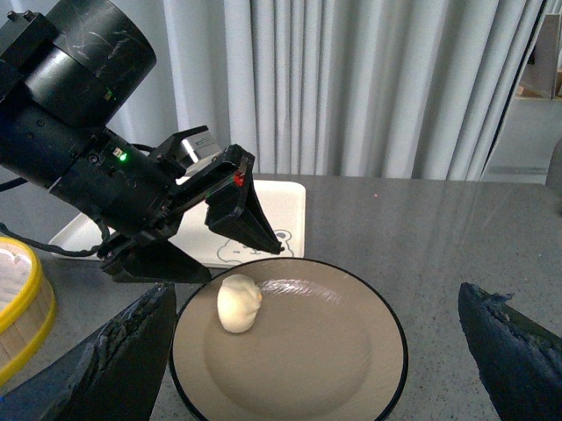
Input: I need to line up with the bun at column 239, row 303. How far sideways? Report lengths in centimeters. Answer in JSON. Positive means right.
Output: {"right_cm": -5.1}
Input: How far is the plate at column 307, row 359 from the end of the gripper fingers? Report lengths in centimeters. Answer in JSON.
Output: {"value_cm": 27.3}
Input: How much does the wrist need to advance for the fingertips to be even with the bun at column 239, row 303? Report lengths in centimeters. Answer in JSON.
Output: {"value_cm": 18.3}
